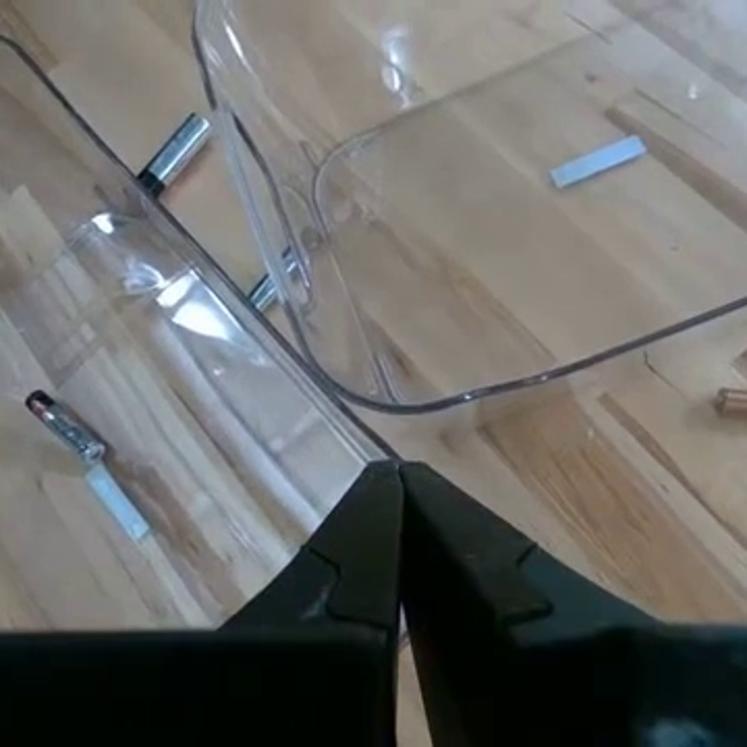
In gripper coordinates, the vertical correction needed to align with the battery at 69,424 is 7.2 centimeters down.
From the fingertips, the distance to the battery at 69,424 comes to 23.7 centimeters.
